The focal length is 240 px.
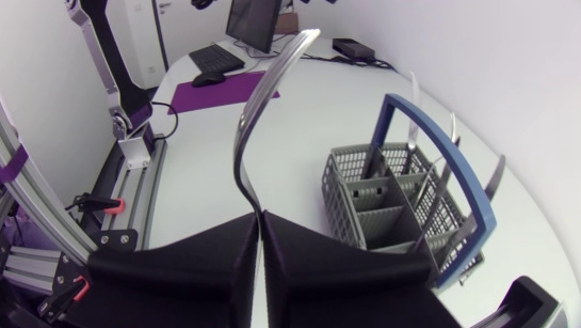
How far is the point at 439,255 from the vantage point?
24.6 centimetres

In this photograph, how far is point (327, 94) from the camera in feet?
2.436

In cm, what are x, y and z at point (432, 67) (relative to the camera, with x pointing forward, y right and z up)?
(73.5, 53.5, 34.1)

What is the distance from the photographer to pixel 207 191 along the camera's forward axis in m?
0.433

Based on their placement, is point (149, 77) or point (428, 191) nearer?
point (428, 191)

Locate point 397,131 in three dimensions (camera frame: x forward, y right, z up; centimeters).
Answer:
(59.2, 28.2, 8.1)

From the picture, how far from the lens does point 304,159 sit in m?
0.505

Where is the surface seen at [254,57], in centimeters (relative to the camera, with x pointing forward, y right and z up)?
(105.2, -16.2, 50.1)

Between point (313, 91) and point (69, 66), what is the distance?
5.554 ft

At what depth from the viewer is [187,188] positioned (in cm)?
43.8

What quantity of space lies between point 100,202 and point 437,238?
0.500 meters

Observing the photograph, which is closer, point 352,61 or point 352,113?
point 352,113

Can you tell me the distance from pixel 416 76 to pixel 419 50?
107mm

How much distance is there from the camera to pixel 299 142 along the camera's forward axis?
1.806 feet

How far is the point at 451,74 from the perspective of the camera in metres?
0.655

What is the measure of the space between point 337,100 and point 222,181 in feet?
1.436

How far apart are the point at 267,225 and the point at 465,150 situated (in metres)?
0.675

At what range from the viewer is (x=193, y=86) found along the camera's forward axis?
795 millimetres

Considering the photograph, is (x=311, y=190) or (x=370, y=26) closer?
(x=311, y=190)

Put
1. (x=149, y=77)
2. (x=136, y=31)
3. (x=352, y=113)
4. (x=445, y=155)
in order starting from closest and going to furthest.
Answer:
(x=445, y=155) < (x=352, y=113) < (x=136, y=31) < (x=149, y=77)

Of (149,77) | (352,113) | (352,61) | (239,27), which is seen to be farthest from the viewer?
(149,77)

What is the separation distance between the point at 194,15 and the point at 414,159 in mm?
2733

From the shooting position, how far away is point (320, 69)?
35.96 inches
